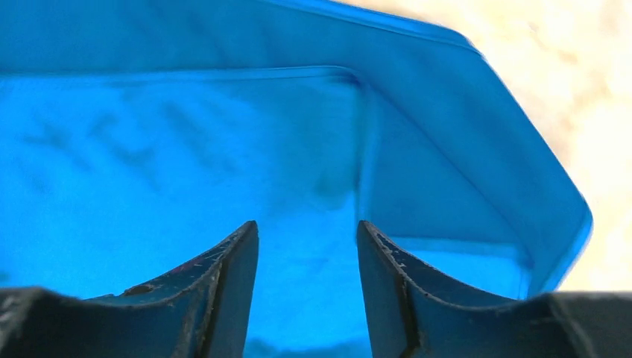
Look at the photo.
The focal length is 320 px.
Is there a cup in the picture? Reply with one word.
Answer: No
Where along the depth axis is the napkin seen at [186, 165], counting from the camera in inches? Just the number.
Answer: 7.7
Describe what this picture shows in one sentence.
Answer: Two black gripper fingers are held over a blue, partly folded cloth lying on a pale surface.
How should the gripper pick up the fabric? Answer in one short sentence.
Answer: Pinch a raised fold or an edge gently between the fingers and lift slowly.
